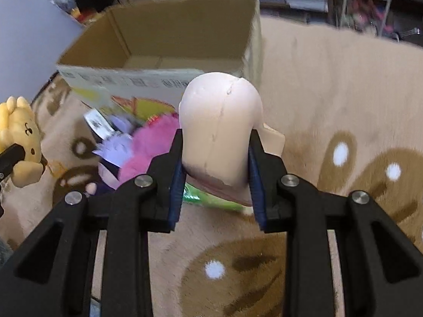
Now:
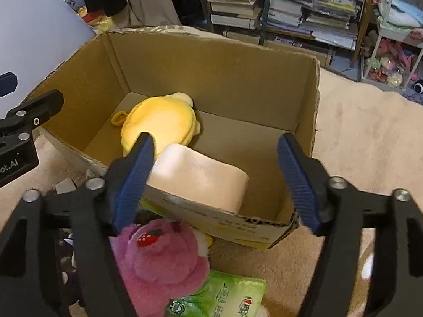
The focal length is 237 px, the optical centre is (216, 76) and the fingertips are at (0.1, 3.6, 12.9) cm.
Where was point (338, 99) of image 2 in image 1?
[293, 35]
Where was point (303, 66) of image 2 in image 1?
[247, 5]
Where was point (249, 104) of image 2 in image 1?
[219, 44]
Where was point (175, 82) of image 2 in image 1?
[164, 40]
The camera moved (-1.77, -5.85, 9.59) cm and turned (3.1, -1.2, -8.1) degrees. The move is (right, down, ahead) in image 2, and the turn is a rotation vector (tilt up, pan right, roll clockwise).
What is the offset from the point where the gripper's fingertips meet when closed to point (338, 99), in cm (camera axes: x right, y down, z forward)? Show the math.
In image 1: (293, 35)
Lens distortion: too large to triangulate
Estimated depth ≈ 28.7 cm
Right of the camera ≈ 16.5 cm
Down from the camera ≈ 3.1 cm
From the fingertips = (right, down, depth) - fingertips = (16.5, 3.1, 28.7) - (0.1, 3.6, 12.9) = (16.4, -0.5, 15.8) cm
Would the fingertips close on that exact spot? no
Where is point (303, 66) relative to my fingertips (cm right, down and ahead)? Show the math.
In image 1: (247, 5)
Lens distortion: small
Corrected for the turn = (247, 5) rotated by (-3.1, 1.2, 8.1) degrees = (260, 24)
Disparity in x = 260 - 303 = -43 px
Pixels from centre = 260 - 216 = 44 px
Depth = (focal length · move right - pixels from centre · move ahead) / disparity = (237 · (-1.77) - 44 · 9.59) / (-43) = (-419.49 - 421.96) / (-43) = -841.45 / (-43) = 19.6 cm
Right of the camera ≈ 7.6 cm
Down from the camera ≈ -0.8 cm
From the fingertips = (right, down, depth) - fingertips = (7.6, -0.8, 19.6) - (0.1, 3.6, 12.9) = (7.5, -4.4, 6.7) cm
Would the fingertips close on that exact spot? no
